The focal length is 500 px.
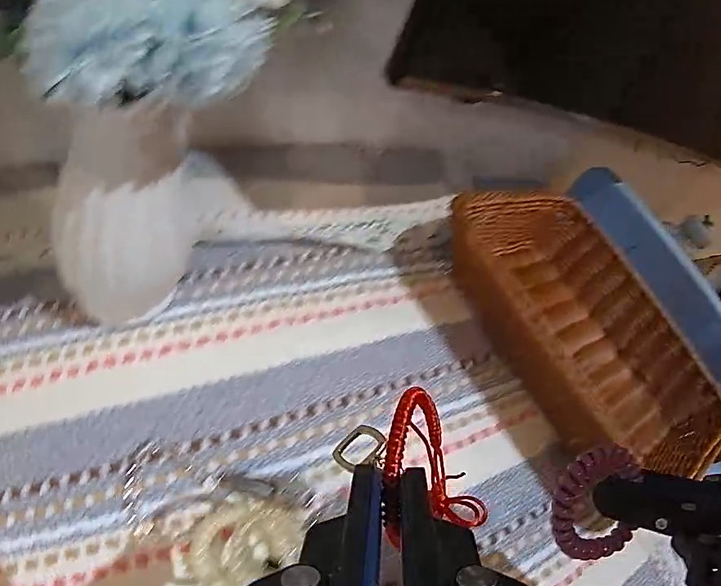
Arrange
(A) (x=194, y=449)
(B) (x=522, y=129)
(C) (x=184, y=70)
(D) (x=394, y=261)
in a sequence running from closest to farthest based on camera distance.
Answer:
(C) (x=184, y=70), (A) (x=194, y=449), (D) (x=394, y=261), (B) (x=522, y=129)

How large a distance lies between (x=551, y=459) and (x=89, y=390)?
1.079 feet

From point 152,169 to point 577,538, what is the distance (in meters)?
0.267

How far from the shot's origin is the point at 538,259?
0.482 metres

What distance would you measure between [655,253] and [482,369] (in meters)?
0.286

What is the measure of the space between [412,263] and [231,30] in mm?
281

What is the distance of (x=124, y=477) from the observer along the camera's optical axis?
251mm

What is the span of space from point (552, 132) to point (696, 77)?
0.199 m

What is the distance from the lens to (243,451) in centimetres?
28.5

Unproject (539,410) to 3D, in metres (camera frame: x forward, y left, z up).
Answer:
(0.373, -0.142, -0.091)

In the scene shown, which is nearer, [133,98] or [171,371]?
[133,98]

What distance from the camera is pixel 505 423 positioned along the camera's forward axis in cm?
35.7

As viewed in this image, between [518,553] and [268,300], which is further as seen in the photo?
[268,300]

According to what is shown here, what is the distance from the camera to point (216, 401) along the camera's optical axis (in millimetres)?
300

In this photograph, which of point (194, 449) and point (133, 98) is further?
point (194, 449)

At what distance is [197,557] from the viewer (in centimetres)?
23.5

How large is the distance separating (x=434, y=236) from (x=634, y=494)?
1.048 ft

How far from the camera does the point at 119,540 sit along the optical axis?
0.227m

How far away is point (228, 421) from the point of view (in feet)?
0.967

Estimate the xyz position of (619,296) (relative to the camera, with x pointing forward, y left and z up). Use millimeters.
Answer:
(445, -252, 1)

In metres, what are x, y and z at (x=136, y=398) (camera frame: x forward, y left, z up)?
(0.284, 0.139, -0.061)

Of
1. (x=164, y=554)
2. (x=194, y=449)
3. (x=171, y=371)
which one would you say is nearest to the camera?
(x=164, y=554)

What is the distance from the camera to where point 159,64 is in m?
0.175
